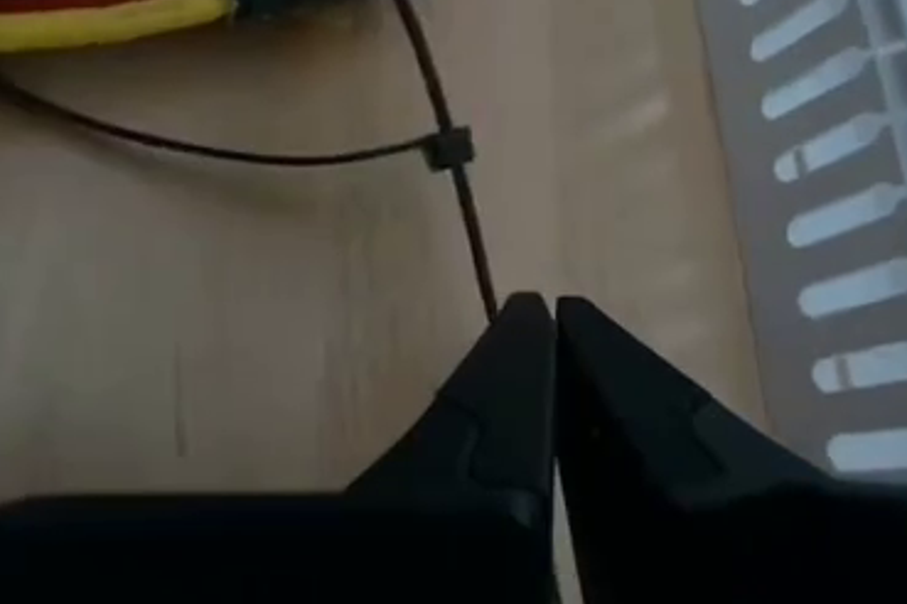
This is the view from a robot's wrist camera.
<question>In the image from the wrist camera, what shift lines the gripper up on the slotted duct at pixel (903, 119)? I need it in meters.</question>
<answer>Right 0.077 metres, then up 0.015 metres</answer>
<question>Estimate depth: the slotted duct at pixel (903, 119). I need it in meters.</question>
<answer>0.157 metres</answer>
